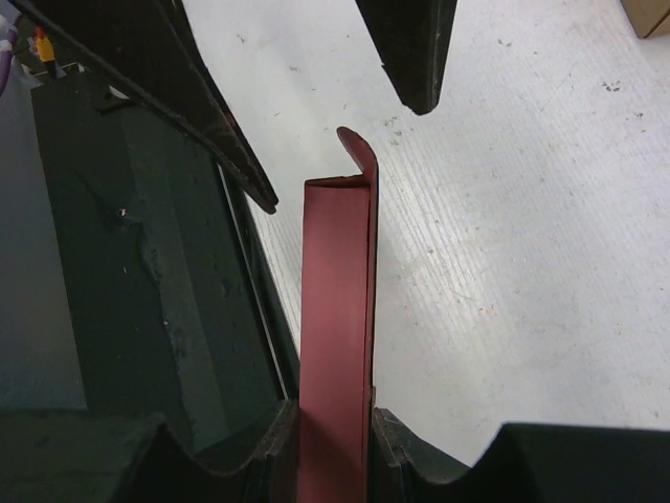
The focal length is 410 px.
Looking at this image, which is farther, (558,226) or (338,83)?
(338,83)

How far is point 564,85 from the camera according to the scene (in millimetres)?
271

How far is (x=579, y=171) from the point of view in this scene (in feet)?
0.858

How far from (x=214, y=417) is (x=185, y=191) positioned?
0.505 ft

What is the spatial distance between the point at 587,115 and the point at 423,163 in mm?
111

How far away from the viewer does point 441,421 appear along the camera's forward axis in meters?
0.249

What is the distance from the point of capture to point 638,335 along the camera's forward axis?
24.3cm

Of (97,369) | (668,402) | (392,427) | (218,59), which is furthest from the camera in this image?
(218,59)

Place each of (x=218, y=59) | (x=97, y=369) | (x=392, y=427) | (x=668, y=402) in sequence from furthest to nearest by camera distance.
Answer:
(x=218, y=59) > (x=97, y=369) > (x=668, y=402) > (x=392, y=427)

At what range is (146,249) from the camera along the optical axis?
0.940 feet

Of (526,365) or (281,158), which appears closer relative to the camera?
(526,365)

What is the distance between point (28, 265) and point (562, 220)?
1.212 ft

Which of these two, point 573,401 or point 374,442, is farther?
point 573,401

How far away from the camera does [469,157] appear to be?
10.67 inches

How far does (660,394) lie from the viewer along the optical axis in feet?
0.779

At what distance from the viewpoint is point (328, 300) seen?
12.2 centimetres

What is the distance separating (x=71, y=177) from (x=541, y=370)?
0.348 m

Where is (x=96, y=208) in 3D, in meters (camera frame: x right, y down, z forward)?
(-0.171, -0.030, 0.296)

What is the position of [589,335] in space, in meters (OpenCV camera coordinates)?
(0.155, 0.052, 0.246)

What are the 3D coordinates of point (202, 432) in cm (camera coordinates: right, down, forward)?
(-8.4, 11.7, 26.3)

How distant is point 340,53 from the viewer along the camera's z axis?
0.293 meters

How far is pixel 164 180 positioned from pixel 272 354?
0.145 metres

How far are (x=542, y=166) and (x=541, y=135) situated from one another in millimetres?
21
